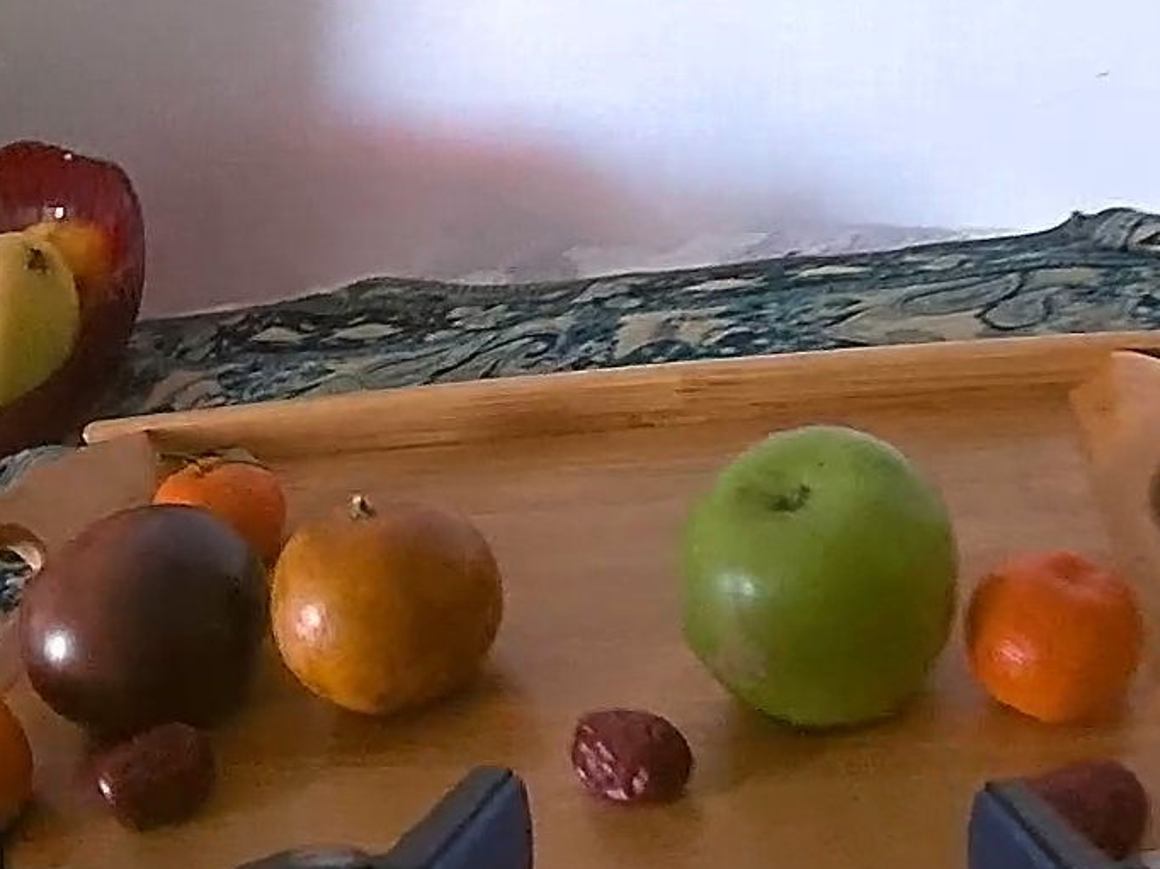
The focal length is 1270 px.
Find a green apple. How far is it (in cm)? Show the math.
Location: (820, 553)
Edges: (818, 425), (818, 727)
Size in the image = 727 - 425 = 302 px
Actual size ≈ 6.0 cm
Depth = focal length * actual size / size in the image = 1270 * 6.0 / 302 = 25.2 cm
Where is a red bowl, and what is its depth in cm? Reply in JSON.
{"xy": [17, 186], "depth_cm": 55.4}
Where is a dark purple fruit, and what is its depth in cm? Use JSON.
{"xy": [150, 614], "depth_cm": 26.8}
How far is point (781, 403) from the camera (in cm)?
39.5
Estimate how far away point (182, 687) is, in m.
0.273
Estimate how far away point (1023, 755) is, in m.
0.250
